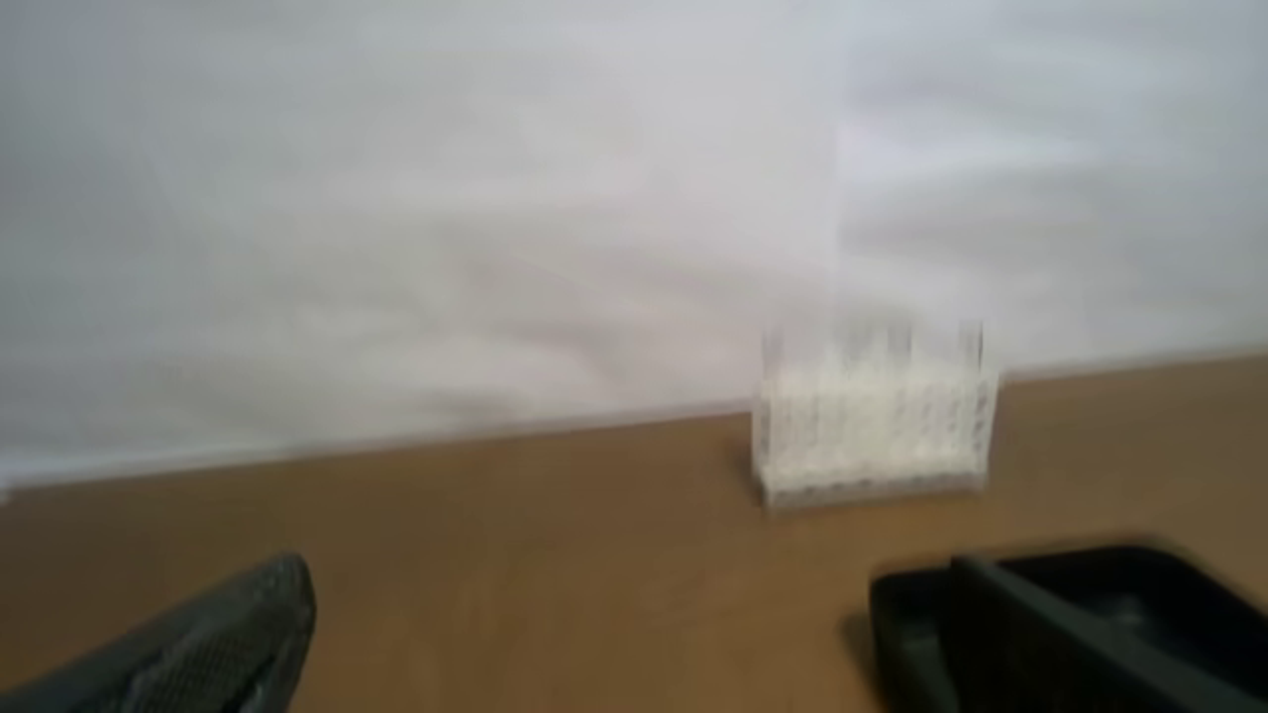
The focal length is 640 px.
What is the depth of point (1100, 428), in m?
0.583
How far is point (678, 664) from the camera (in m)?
0.361
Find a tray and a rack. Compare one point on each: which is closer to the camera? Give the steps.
Tray: pixel (1171, 612), depth ≈ 35.5 cm
Rack: pixel (870, 414), depth ≈ 47.4 cm
Comparison: 35.5 < 47.4
Answer: tray
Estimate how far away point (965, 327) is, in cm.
67.8
